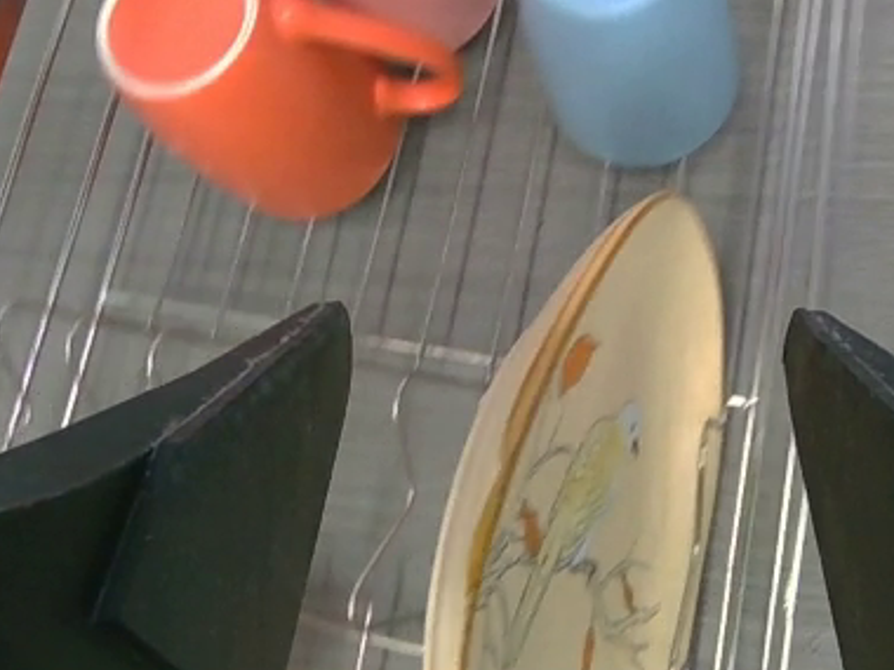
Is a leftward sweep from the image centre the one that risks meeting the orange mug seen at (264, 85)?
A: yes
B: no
A
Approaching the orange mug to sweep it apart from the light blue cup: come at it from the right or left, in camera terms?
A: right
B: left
A
